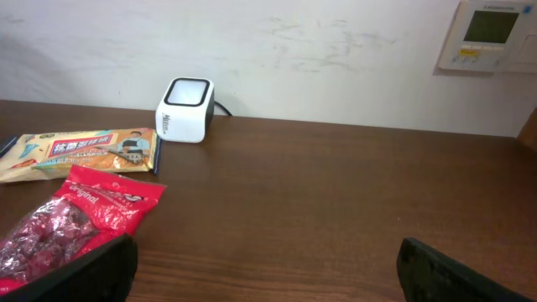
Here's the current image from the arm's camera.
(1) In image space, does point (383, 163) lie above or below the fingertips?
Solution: above
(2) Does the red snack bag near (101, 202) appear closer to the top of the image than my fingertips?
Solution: yes
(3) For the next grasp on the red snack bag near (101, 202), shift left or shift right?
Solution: left
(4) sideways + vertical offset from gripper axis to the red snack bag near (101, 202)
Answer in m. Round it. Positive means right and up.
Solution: (-0.17, -0.10)
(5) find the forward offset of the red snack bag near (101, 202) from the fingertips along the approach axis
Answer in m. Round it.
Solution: 0.16
